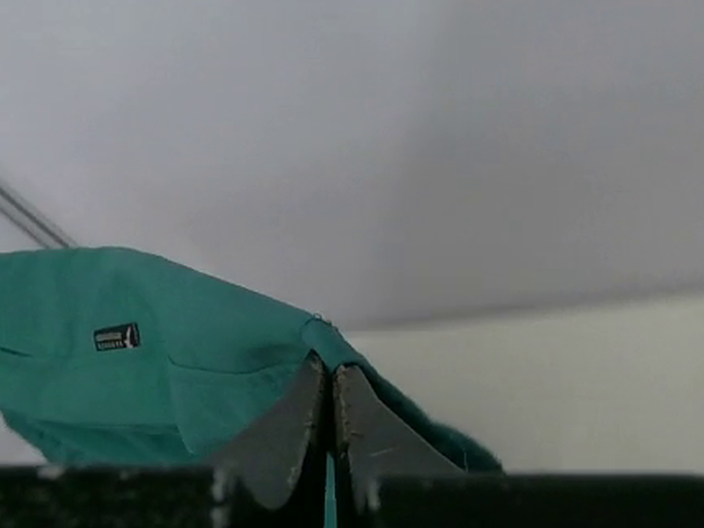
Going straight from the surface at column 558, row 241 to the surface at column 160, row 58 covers 0.42 m.
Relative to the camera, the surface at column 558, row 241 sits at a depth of 0.62 m.
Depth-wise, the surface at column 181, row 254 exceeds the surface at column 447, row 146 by 0.27 m.
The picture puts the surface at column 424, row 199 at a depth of 0.64 m.
